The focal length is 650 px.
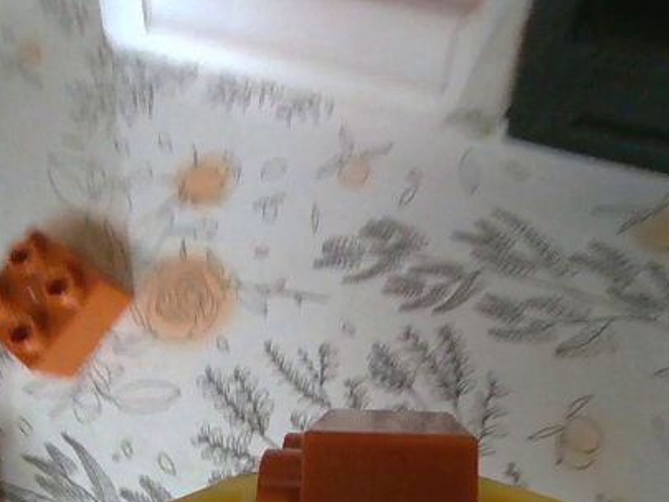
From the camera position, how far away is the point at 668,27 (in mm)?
188

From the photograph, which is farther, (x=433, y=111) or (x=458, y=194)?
(x=458, y=194)

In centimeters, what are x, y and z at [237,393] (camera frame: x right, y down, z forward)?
(-2.8, 4.1, 18.6)

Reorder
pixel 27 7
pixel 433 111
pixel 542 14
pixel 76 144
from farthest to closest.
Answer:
1. pixel 27 7
2. pixel 76 144
3. pixel 433 111
4. pixel 542 14

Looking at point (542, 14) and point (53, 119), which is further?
point (53, 119)

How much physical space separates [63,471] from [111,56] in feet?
0.459

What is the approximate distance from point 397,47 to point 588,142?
0.054 metres

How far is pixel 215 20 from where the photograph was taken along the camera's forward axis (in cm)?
18.0

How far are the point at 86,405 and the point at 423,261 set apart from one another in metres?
0.109

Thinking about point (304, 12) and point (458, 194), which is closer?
point (304, 12)

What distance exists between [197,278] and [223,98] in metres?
0.062

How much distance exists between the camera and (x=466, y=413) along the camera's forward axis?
0.565ft

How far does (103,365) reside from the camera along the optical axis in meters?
0.197

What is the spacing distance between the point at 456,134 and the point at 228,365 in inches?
3.84

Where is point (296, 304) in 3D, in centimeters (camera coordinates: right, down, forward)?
(-1.1, 1.6, 19.1)

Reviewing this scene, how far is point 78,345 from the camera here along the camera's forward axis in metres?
0.189

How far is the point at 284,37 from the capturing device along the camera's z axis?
175 millimetres

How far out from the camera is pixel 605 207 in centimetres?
18.1

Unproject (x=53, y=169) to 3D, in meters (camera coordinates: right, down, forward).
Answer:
(-0.095, -0.028, 0.222)

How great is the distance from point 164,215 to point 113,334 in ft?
0.132

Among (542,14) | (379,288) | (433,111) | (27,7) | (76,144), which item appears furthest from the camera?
(27,7)

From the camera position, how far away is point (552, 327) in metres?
0.174

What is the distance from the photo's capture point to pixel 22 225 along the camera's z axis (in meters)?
0.218
